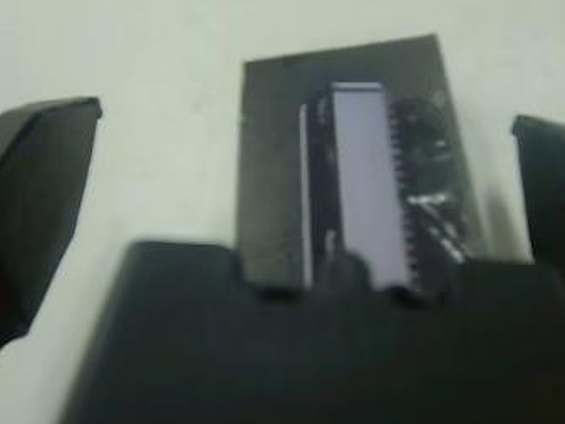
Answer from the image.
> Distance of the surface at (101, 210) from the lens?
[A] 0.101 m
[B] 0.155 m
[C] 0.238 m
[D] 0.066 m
[B]
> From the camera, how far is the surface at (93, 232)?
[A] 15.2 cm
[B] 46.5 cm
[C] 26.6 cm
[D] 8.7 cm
[A]
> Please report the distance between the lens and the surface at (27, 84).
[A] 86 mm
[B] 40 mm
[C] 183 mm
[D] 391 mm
[C]
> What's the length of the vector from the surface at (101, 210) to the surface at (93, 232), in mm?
7 mm
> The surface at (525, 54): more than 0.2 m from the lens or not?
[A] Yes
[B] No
[B]
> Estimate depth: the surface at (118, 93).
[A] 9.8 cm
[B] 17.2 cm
[B]
